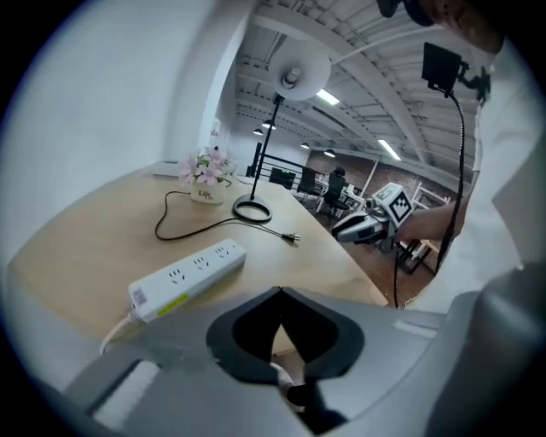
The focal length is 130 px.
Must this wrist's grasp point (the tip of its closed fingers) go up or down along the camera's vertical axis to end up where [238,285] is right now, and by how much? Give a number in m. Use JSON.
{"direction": "down", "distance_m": 0.059}

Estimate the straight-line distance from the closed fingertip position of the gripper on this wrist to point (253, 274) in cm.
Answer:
14.1

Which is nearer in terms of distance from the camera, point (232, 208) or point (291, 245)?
point (291, 245)

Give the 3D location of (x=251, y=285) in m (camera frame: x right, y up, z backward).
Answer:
(-0.041, -0.115, -0.211)

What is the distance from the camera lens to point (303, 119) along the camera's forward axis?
12.001 feet

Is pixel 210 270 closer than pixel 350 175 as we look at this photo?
Yes

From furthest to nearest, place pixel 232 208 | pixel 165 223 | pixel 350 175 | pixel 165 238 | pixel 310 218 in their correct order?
pixel 350 175, pixel 310 218, pixel 232 208, pixel 165 223, pixel 165 238

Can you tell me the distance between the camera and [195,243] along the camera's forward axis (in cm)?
25.0

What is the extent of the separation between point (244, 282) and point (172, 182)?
22.24 inches

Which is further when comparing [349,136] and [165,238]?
[349,136]

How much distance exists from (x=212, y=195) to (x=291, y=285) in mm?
374

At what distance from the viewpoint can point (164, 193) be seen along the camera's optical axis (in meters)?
0.37

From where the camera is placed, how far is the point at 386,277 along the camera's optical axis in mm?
1467

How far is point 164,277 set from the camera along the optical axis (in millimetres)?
133

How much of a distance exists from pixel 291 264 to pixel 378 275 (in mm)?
2009

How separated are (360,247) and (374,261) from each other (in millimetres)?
351

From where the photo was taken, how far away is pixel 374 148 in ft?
12.03

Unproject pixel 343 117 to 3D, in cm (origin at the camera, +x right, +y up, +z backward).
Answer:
(194.1, 292.0, -281.8)

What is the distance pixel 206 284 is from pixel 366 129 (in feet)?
16.36

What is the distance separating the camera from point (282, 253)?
0.31 m

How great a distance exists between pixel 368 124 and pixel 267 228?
448.6 cm

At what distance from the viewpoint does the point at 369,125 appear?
2669mm

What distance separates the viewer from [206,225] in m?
0.31

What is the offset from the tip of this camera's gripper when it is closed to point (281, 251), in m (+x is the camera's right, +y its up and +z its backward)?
(0.008, -0.025, -0.210)

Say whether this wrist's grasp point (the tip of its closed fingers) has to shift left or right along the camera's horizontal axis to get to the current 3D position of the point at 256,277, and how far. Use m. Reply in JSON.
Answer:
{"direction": "left", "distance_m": 0.042}

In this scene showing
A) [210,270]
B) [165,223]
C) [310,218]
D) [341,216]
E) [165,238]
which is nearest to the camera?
[210,270]

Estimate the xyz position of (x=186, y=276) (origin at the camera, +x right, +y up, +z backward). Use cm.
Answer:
(-12.4, -7.9, -15.2)
